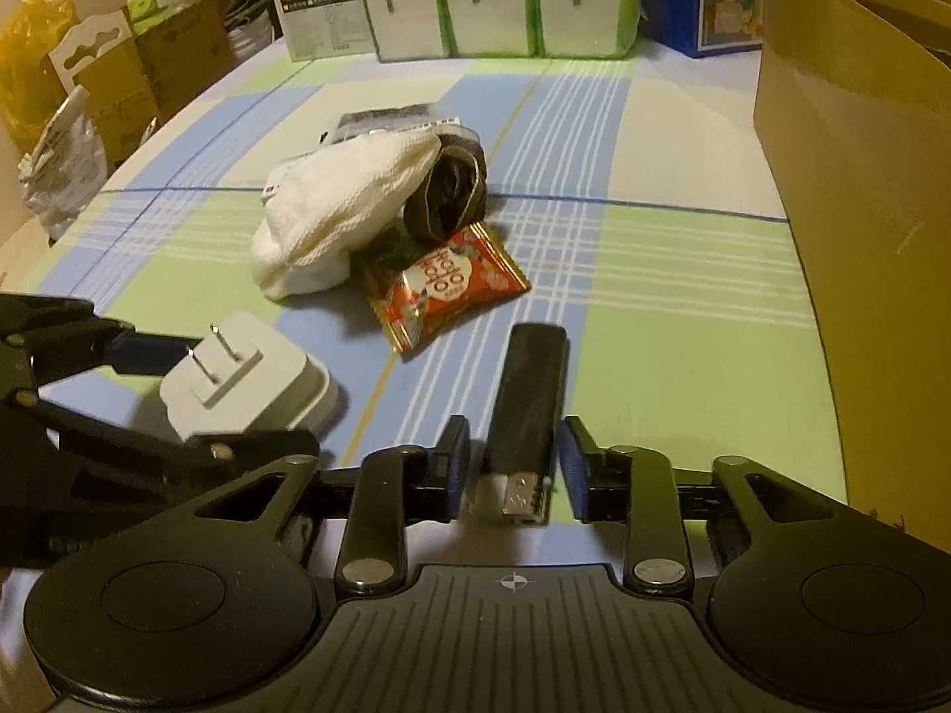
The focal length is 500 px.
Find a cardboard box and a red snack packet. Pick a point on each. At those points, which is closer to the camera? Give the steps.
Cardboard box: at (900, 123), depth ≈ 11.2 cm
Red snack packet: at (472, 270), depth ≈ 21.9 cm
Comparison: 11.2 < 21.9
Answer: cardboard box
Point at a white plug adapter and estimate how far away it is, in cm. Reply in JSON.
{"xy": [246, 378], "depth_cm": 16.8}
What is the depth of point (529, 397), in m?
0.161
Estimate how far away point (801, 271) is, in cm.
22.0
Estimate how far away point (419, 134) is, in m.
0.213
